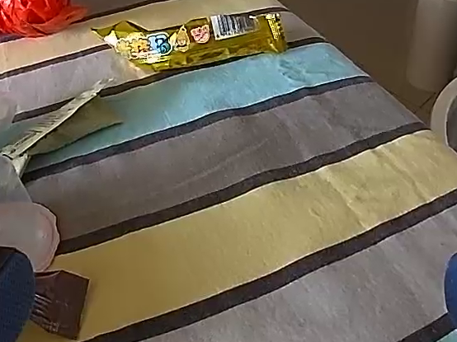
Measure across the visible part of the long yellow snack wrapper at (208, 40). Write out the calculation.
Physical span ~ 10.7 cm
Edges: (113, 47), (284, 36)
Span in the image = sqrt((284 - 113)**2 + (47 - 36)**2) = 171 px
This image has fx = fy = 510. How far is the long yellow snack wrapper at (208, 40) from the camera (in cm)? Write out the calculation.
Depth = focal length * physical span / span in the image = 510 * 10.7 / 171 = 31.9 cm
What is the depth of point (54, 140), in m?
0.247
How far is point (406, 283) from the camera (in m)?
0.188
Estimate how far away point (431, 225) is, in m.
0.211
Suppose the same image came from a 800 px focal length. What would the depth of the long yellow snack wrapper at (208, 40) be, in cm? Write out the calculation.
Depth = focal length * physical span / span in the image = 800 * 10.7 / 171 = 50.1 cm
